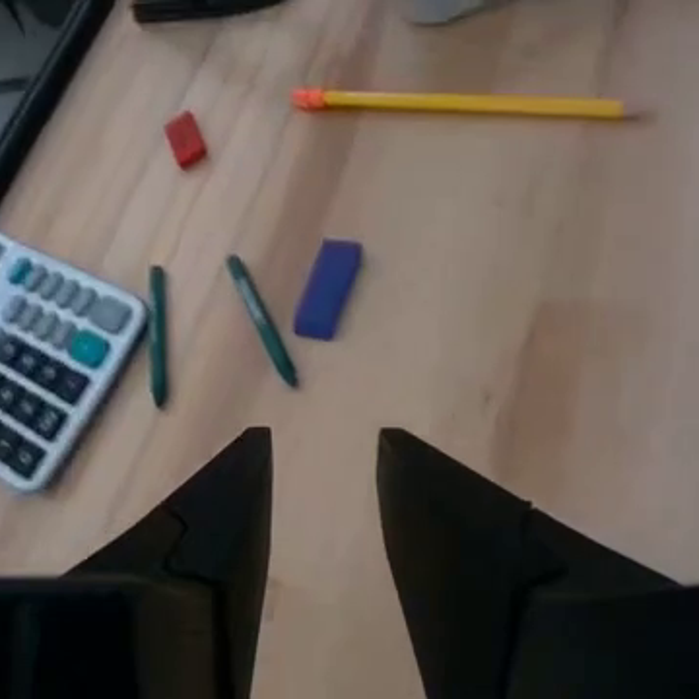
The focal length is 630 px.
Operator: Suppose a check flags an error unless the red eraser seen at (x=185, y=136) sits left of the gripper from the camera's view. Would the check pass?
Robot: Yes
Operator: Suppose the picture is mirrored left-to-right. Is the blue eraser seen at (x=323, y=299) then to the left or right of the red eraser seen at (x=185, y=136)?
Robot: Left
